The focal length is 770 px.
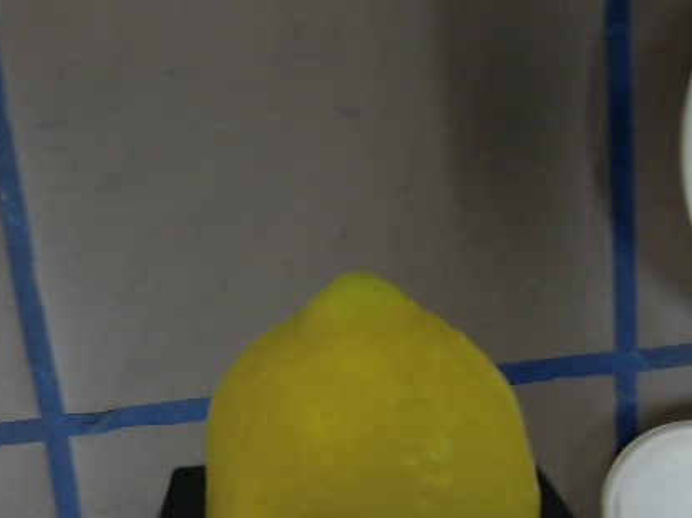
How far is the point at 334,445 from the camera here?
0.13 meters

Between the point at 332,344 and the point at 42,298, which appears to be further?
the point at 42,298

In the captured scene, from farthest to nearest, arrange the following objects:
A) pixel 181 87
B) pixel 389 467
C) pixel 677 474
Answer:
pixel 677 474 → pixel 181 87 → pixel 389 467

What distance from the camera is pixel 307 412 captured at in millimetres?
131

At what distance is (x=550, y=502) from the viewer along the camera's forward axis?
0.14 meters

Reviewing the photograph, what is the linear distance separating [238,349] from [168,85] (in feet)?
0.35

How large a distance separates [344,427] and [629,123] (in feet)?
0.74

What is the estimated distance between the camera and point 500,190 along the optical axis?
0.31 meters

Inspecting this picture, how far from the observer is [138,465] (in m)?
0.32

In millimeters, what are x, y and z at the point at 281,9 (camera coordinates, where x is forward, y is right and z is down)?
(279, -24, -92)

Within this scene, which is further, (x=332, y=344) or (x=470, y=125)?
(x=470, y=125)

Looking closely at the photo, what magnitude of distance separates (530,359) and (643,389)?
0.05 m

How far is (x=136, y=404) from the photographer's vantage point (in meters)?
0.31

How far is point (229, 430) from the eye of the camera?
5.57 inches

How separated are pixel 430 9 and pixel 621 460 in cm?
20.4

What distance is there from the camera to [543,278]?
31.9cm

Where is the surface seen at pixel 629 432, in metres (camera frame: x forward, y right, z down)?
(0.342, 0.121, 0.074)

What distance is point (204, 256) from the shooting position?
0.30 m

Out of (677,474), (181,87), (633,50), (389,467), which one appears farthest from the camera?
(677,474)

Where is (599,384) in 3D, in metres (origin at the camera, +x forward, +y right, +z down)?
(0.334, 0.106, 0.053)

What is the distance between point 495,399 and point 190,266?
0.588ft

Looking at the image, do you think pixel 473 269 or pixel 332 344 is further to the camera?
pixel 473 269

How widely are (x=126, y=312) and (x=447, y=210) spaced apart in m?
0.13
